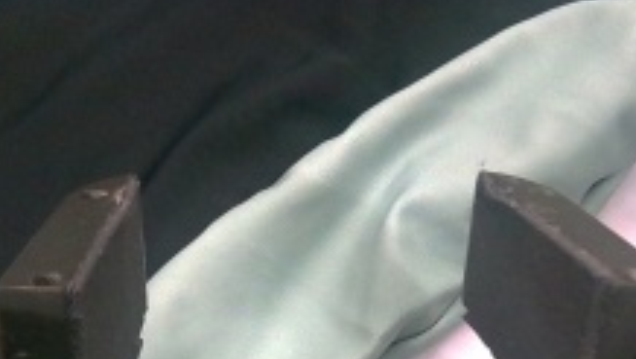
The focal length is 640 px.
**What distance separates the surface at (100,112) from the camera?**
0.175 metres

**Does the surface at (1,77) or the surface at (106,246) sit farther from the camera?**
the surface at (1,77)

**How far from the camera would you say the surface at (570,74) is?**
0.145 metres

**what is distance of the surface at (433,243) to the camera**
0.139 metres

